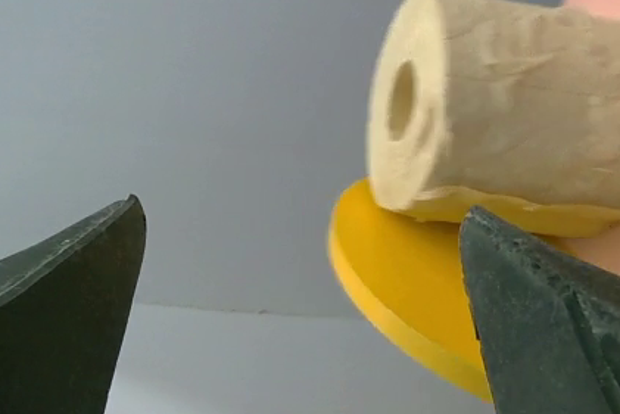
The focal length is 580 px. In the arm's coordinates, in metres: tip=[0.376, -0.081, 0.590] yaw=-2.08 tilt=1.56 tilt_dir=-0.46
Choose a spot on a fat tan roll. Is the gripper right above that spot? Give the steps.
Fat tan roll: pixel (527, 108)
Where the gripper would land: right of the picture
Error right in the picture ≈ -0.030 m
Error up in the picture ≈ 0.086 m
Picture right, in the arm's axes = (cos(yaw), sin(yaw)) = (cos(-2.08), sin(-2.08)) = (-0.487, -0.873)
Picture up, in the arm's axes = (-sin(yaw), cos(yaw)) = (0.873, -0.487)
Move = error right · picture right + error up · picture up = -0.030 · (-0.487, -0.873) + 0.086 · (0.873, -0.487) = (0.090, -0.016) m
Target = tip + move = (0.376, -0.081) + (0.090, -0.016) = (0.466, -0.097) m
Length of the move = √(0.090² + (-0.016)²) = 0.091 m
Lined up (within 0.02 m)? 0.091 ≥ 0.02, so no
